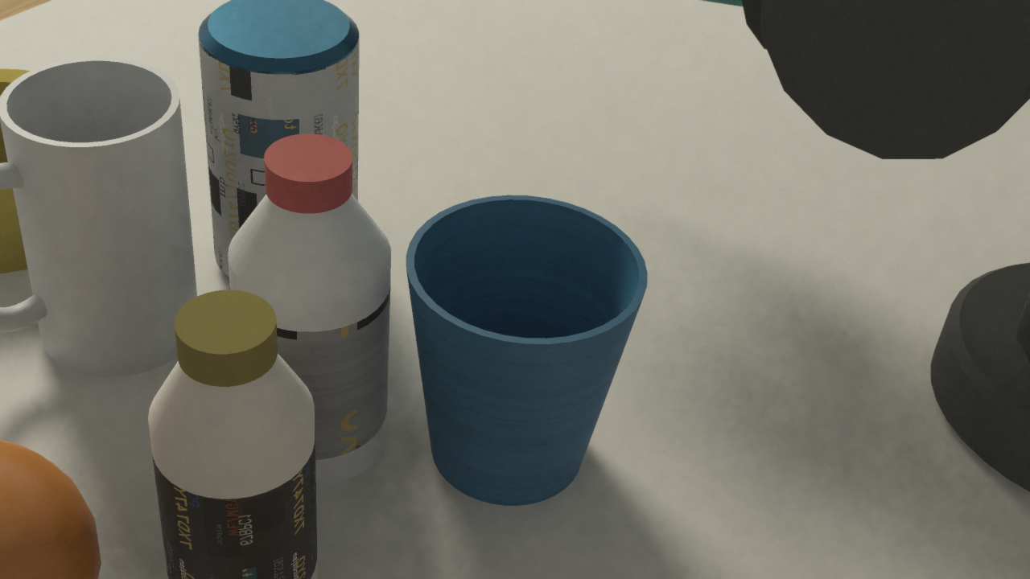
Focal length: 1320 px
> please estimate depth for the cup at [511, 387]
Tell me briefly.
46.2 cm, roughly.
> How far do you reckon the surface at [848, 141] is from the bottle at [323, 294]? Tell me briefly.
About 20.2 cm.
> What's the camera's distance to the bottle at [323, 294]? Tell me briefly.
Depth: 45.7 cm.
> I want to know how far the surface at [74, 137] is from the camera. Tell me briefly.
54.8 cm from the camera.
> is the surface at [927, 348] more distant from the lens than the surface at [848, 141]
yep
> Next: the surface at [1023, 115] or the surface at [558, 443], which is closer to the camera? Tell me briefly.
The closer one is the surface at [558, 443].
